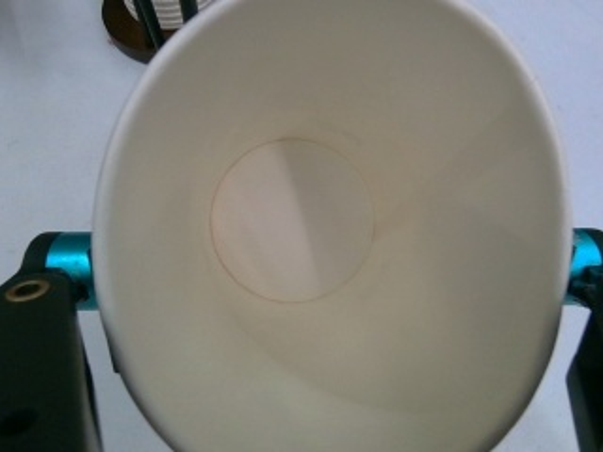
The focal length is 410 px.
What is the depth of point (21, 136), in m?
0.26
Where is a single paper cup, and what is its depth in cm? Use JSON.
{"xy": [330, 226], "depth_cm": 11.4}
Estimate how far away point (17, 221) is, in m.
0.23
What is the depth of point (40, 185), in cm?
24.0
